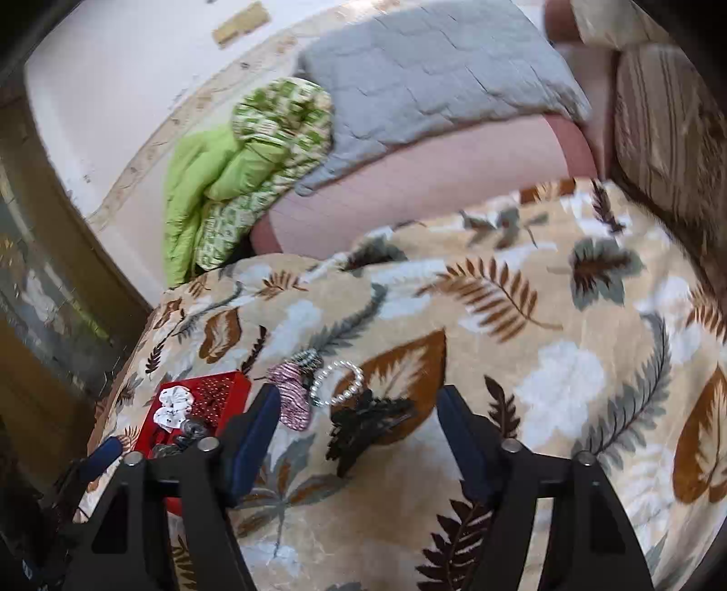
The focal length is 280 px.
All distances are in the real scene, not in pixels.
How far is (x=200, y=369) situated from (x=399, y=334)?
1.324ft

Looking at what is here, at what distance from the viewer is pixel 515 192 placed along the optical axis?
0.424 m

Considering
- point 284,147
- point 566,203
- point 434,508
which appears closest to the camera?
point 434,508

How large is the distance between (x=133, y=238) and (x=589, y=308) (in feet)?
4.880

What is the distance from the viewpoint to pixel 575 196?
1.205 feet

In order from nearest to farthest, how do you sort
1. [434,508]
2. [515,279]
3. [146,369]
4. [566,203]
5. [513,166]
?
[434,508], [515,279], [566,203], [513,166], [146,369]

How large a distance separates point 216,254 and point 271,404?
684 millimetres

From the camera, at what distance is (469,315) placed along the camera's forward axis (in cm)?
32.8

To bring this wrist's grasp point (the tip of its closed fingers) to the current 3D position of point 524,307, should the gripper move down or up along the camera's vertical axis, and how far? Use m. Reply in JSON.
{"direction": "up", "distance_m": 0.046}

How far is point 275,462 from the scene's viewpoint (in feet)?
0.944

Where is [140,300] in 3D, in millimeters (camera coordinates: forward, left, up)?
(1030, 1042, 67)

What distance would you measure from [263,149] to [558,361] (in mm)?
585

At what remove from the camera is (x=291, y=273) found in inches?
21.13

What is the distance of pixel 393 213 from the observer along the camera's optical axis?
49.7 centimetres

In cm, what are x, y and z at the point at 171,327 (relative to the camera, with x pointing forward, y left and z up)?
(65.8, 52.6, -3.6)

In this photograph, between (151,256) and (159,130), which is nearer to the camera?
(159,130)

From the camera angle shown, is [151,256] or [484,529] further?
[151,256]

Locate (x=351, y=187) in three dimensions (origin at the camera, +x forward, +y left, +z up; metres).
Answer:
(0.497, 0.013, 0.245)

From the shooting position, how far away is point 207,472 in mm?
61

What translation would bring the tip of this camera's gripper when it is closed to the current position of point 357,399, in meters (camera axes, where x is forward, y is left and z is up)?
(0.183, 0.003, -0.062)

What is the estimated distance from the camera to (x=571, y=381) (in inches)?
8.30

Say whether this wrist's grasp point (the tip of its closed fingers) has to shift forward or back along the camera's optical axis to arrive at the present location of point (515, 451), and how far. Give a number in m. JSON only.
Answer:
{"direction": "back", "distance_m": 0.062}

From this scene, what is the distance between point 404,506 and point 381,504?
2.2 centimetres

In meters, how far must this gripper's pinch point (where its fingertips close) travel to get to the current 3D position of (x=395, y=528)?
0.168

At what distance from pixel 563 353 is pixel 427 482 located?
0.190 m

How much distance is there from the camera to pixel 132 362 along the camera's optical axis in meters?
0.634

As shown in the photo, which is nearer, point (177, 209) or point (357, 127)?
point (357, 127)
